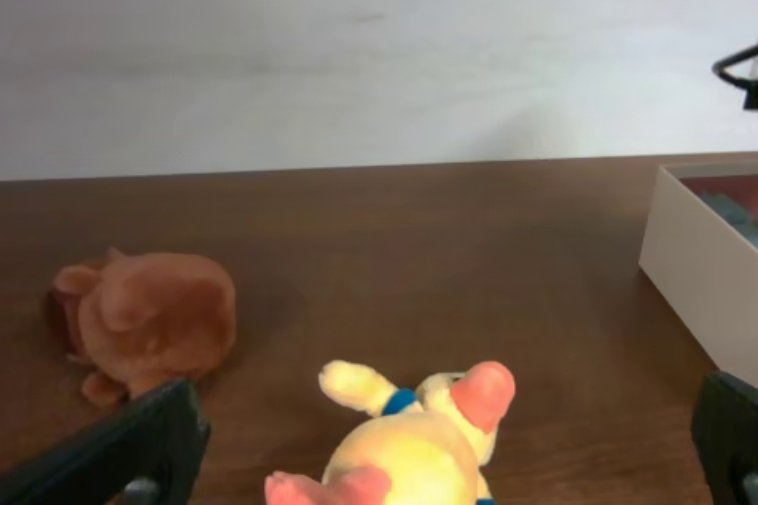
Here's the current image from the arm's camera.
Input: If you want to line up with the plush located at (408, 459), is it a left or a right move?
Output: Left.
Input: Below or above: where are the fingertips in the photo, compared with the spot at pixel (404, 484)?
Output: Above.
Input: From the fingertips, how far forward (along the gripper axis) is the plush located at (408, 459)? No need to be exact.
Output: 7 cm.
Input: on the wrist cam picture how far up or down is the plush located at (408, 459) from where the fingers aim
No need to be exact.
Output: Down 10 cm.
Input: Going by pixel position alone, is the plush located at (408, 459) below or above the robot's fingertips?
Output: Below.
